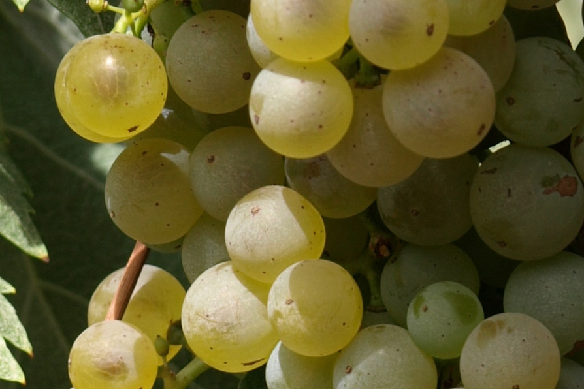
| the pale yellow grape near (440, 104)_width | 1.3 cm |
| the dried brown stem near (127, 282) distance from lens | 18.9 cm |
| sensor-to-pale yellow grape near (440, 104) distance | 13.9 cm |
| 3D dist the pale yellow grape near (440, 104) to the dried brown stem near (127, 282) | 6.6 cm |
